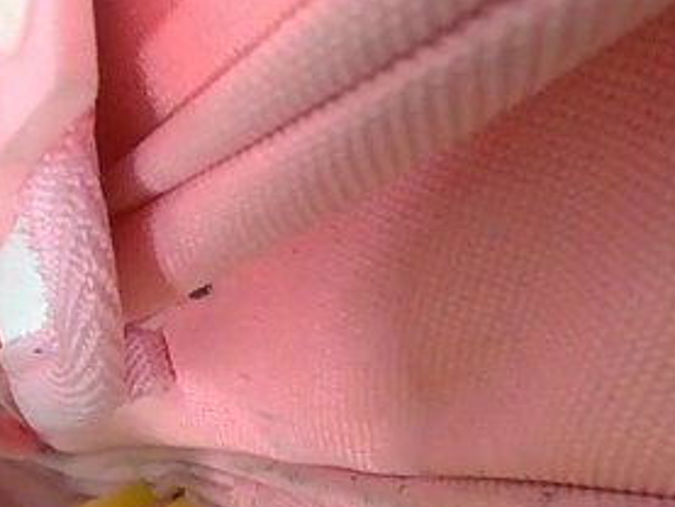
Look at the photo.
For this image, determine the depth of the surface at 605,162. No need to be exact.
Depth: 64 mm.

What's the distance from my viewpoint to the surface at 668,179? No need to be exact.
It's 61 mm away.

Camera distance of the surface at 437,393? No need to be exact.
The depth is 84 mm.

Can you tell how far the surface at 422,266 is from the camera? No need to be exact.
That's 80 mm.

Looking at this photo, what's the depth of the surface at 622,476? No need to be exact.
70 mm from the camera.

From the viewpoint of this shot, is the surface at 576,361 under 90 mm away? Answer yes or no.
Yes

What distance separates the surface at 595,337 from the camera? No need to be exact.
Maybe 69 mm.

